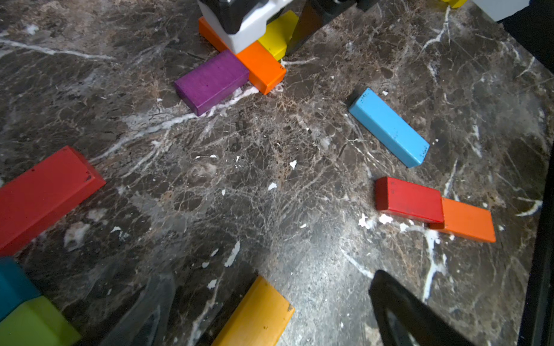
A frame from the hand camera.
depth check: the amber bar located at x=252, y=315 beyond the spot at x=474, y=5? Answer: No
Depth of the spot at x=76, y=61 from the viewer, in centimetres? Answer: 15.2
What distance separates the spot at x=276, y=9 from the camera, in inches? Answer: 4.3
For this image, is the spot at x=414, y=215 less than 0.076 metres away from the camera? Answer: No
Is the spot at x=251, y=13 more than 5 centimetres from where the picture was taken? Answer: Yes
